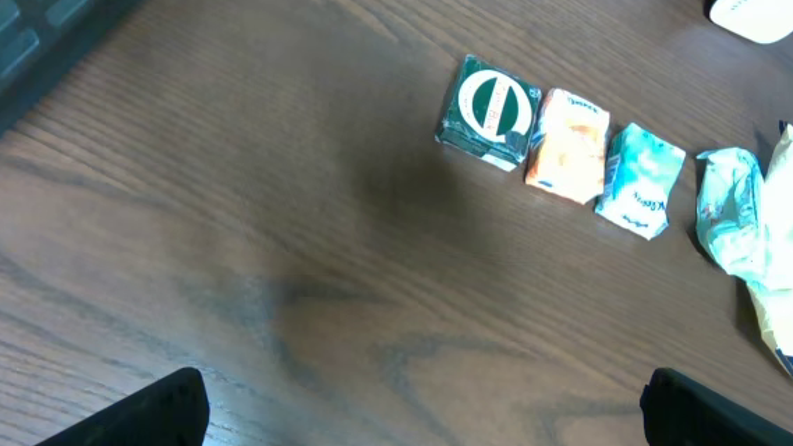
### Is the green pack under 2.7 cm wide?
no

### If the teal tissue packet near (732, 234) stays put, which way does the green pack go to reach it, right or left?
right

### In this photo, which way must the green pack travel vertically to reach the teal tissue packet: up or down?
down

